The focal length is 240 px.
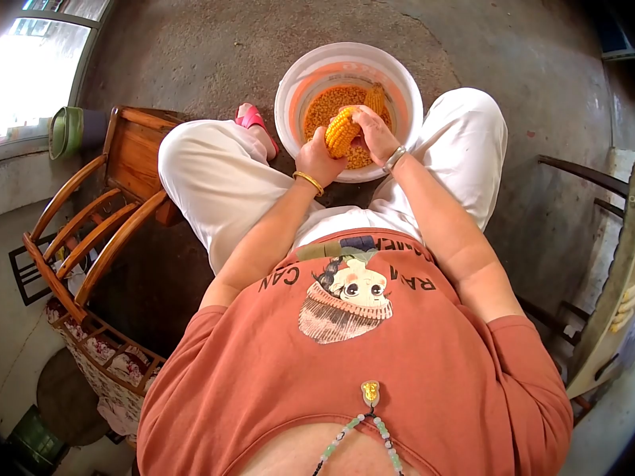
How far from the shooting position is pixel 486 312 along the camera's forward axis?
0.751 feet

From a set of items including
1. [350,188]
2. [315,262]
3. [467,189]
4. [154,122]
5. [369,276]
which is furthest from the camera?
[350,188]

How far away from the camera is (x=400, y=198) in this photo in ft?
1.39

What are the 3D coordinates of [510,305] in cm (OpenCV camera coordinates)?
(23.1, 7.9, 21.6)

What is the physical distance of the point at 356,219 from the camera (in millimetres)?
380

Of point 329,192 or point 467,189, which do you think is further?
point 329,192

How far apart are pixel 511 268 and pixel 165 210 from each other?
1.34 m

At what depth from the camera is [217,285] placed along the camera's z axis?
332mm

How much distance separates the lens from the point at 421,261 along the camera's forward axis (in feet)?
1.00

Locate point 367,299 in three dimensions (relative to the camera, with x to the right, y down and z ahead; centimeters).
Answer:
(5.0, 6.2, 23.8)

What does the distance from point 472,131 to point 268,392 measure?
42.7 centimetres

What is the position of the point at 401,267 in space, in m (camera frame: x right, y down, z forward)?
(0.102, 0.036, 0.282)

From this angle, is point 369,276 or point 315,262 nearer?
point 369,276

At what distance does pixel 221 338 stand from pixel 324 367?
0.11 meters

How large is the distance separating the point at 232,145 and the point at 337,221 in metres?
0.25

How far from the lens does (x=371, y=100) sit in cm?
56.8

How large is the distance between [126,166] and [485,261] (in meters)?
0.89

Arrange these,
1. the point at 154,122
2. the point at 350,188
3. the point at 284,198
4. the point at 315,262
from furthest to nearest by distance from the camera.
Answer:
the point at 350,188 > the point at 154,122 > the point at 284,198 > the point at 315,262

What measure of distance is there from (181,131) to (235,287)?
10.96 inches

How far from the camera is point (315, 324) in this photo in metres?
0.21

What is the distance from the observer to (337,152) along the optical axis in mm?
417

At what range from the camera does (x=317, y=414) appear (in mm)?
147

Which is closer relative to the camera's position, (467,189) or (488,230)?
(467,189)
